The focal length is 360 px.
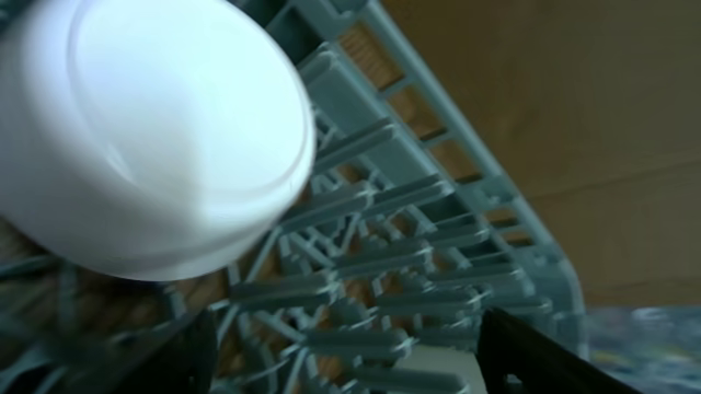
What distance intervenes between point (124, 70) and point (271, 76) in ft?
0.178

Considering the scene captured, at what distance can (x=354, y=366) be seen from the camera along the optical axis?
23.5cm

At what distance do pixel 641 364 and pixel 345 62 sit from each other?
645mm

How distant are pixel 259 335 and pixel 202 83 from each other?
0.450 ft

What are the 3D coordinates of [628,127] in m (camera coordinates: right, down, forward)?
(0.270, -0.065, 0.338)

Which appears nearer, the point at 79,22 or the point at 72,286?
the point at 79,22

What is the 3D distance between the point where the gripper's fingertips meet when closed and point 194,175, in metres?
0.066

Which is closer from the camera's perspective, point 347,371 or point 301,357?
point 301,357

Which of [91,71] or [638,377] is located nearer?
[91,71]

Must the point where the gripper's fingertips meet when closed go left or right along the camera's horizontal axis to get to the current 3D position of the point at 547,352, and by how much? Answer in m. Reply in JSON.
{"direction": "right", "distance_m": 0.038}

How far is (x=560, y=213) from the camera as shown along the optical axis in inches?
16.81

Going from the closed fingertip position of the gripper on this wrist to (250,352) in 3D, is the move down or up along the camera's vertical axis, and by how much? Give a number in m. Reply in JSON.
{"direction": "down", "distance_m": 0.047}

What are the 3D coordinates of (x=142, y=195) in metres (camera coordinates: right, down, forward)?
(-0.059, 0.000, 0.102)

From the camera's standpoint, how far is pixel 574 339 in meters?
0.308

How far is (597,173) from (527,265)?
0.452ft

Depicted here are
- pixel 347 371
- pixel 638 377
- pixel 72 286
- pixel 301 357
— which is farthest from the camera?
pixel 638 377

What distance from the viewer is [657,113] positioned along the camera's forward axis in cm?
32.0

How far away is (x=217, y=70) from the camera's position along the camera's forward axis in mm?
128

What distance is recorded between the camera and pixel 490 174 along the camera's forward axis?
274mm

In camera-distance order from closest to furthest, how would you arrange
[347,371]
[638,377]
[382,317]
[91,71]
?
[91,71] → [347,371] → [382,317] → [638,377]

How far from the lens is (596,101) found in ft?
1.100

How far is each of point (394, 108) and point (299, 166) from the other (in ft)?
0.451

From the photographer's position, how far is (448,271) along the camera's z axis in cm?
32.8

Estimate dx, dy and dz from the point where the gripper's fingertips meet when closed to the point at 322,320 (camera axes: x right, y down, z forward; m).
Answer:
(-0.016, 0.044, 0.130)

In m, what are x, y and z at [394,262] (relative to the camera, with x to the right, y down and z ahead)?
(0.028, 0.039, 0.208)

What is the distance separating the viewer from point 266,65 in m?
0.145

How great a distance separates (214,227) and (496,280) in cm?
31.2
